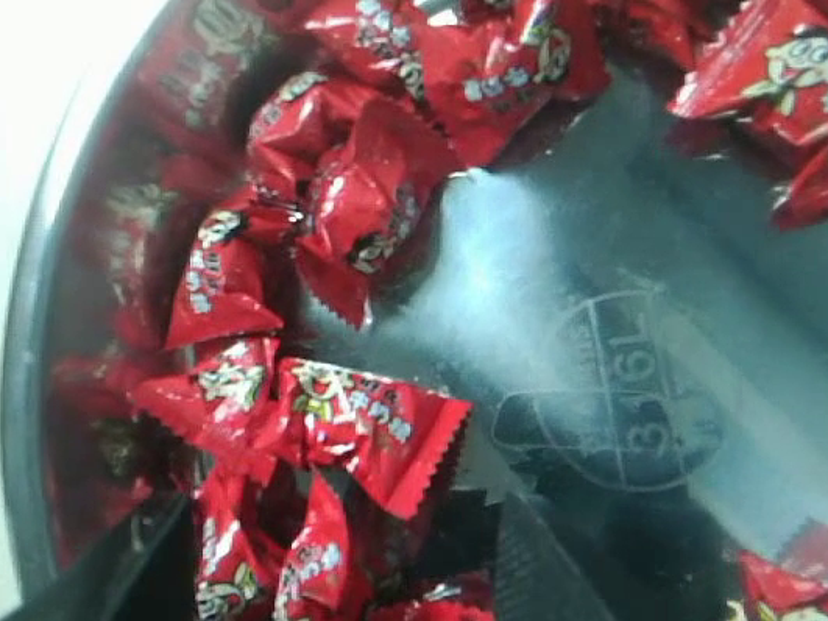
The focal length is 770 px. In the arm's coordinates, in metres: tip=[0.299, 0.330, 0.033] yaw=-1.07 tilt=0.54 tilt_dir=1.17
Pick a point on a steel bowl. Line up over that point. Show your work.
Steel bowl: at (605, 392)
Spot straight below the gripper: (395, 521)
Offset right in the image: about 0.036 m
Offset up in the image: about 0.025 m
Image right, in the arm's axes = (cos(yaw), sin(yaw)) = (cos(-1.07), sin(-1.07)) = (0.480, -0.877)
Image up, in the arm's axes = (-sin(yaw), cos(yaw)) = (0.877, 0.480)
Move = offset right * image right + offset up * image up = 0.036 * (0.480, -0.877) + 0.025 * (0.877, 0.480) = (0.039, -0.020) m
New position = tip + move = (0.299, 0.330) + (0.039, -0.020) = (0.338, 0.310) m
Length of the move = sqrt(0.039^2 + (-0.020)^2) = 0.044 m
Lined up before the move (within 0.02 m)? 0.044 >= 0.02, so no
